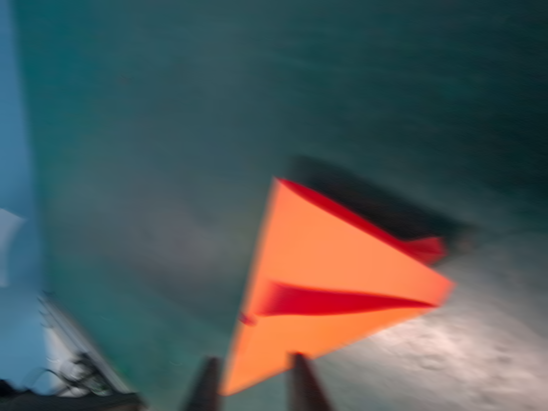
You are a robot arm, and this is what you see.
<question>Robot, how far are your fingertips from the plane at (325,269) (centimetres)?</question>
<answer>7.5 centimetres</answer>
